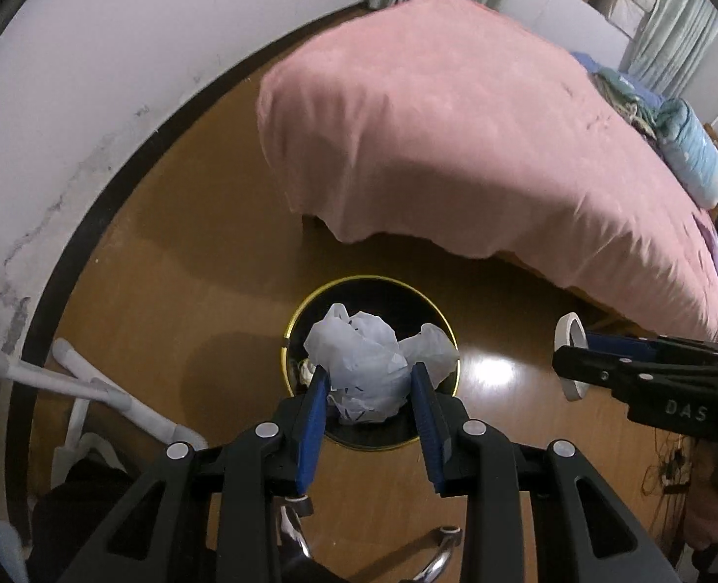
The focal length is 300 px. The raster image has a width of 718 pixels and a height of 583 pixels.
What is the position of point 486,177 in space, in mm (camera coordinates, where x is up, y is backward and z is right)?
(150, -351, 166)

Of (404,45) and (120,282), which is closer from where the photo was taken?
(404,45)

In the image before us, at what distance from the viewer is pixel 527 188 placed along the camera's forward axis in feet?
1.15

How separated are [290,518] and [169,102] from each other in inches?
44.11

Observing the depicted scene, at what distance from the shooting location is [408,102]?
34.7 centimetres

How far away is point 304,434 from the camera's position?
0.256 feet

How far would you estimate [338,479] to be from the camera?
506 millimetres

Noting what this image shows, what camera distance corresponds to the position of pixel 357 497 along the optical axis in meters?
0.50

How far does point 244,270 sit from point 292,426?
2.005ft

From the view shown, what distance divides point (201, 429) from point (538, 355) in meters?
0.82

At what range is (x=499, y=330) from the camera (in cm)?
69.1

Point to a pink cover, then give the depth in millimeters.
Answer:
[464,142], 343 millimeters

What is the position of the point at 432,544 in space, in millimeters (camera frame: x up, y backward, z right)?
(-547, -468, 155)

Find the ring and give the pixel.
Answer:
(570, 323)

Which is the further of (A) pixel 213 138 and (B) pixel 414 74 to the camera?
(A) pixel 213 138

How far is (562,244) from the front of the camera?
0.42m

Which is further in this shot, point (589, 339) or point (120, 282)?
point (120, 282)

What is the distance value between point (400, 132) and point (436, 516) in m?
0.71

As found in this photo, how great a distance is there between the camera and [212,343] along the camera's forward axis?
566 millimetres

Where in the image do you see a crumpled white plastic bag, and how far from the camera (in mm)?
(366, 358), 126 mm
